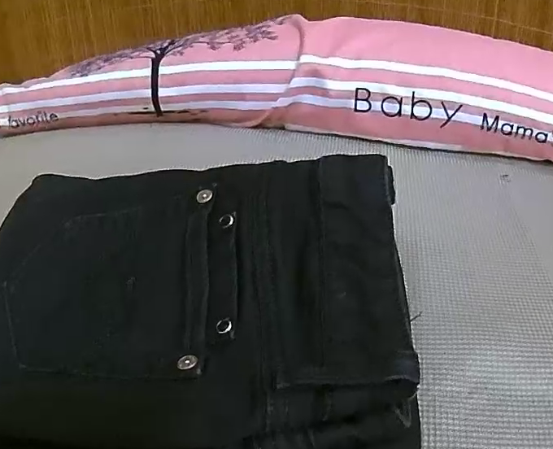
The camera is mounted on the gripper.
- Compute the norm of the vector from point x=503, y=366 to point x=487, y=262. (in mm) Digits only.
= 91
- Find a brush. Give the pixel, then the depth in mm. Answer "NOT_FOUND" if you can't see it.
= NOT_FOUND
